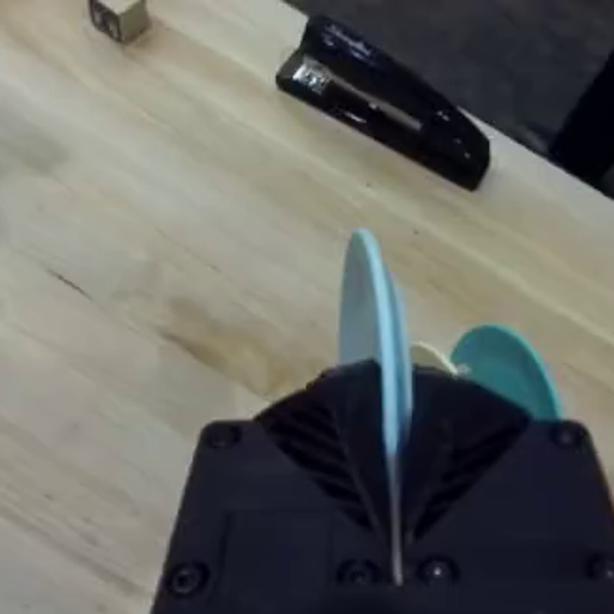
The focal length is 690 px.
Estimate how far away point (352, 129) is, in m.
0.560
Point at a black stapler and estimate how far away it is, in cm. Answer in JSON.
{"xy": [337, 74], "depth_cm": 53.8}
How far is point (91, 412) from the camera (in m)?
0.420
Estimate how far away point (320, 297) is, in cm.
49.1
